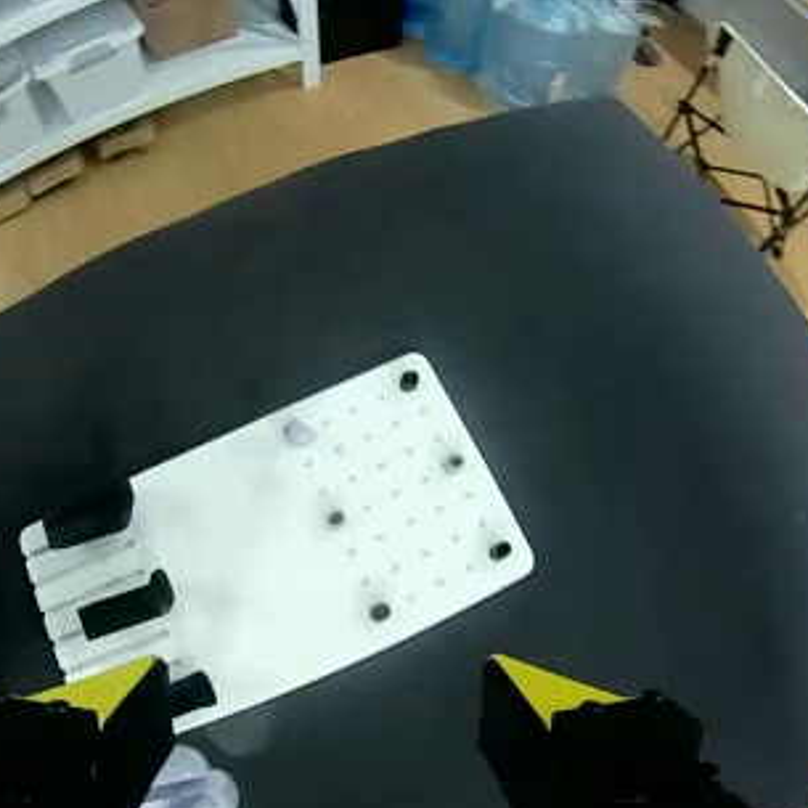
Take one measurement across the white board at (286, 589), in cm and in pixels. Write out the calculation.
True size ≈ 15.8 cm
Endpoints: (217, 438), (326, 674)
Size in pixels = √((326 - 217)² + (674 - 438)²) = 260 px
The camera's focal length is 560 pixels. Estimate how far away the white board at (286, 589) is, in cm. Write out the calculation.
Distance from the camera = focal length · true size / size in pixels = 560 · 15.8 / 260 = 34.0 cm
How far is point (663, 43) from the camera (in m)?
1.579
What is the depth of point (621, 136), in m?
0.442
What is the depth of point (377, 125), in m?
1.416
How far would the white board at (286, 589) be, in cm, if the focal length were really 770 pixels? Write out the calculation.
Distance from the camera = focal length · true size / size in pixels = 770 · 15.8 / 260 = 46.8 cm
